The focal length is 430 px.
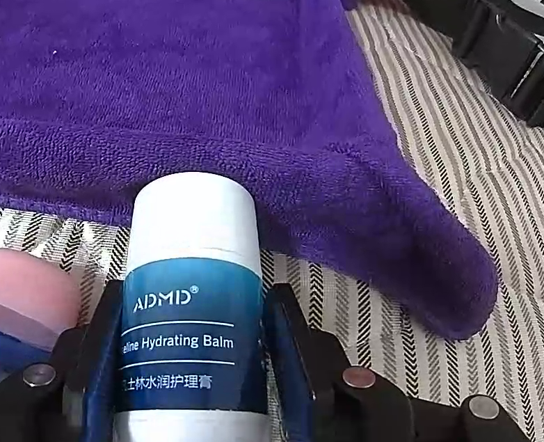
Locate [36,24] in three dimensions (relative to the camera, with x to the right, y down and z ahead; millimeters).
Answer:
(-125, -107, 189)

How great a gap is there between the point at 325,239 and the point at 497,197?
0.337ft

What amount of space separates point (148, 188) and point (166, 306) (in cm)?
3.5

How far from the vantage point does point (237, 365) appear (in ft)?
0.281

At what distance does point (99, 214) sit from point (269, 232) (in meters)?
0.055

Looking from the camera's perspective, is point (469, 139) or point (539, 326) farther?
point (469, 139)

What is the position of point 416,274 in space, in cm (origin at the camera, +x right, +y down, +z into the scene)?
(4.5, 1.7, 12.8)

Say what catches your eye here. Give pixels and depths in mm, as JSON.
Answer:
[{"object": "white-and-blue balm stick", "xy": [194, 326], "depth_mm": 85}, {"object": "pink-capped bottle", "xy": [24, 291], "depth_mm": 100}]

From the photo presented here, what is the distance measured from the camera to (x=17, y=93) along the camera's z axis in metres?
0.157

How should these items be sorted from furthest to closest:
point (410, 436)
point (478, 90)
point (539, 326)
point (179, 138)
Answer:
point (478, 90) > point (539, 326) > point (179, 138) > point (410, 436)

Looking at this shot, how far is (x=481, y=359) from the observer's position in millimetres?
131

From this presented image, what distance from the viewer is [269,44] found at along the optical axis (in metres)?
0.205

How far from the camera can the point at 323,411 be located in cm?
7.1

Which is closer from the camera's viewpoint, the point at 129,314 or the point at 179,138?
the point at 129,314

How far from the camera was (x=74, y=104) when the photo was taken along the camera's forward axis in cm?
15.8

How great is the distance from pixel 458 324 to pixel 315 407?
7.8 centimetres

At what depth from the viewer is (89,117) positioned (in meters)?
0.155

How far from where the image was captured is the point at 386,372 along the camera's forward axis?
124 millimetres
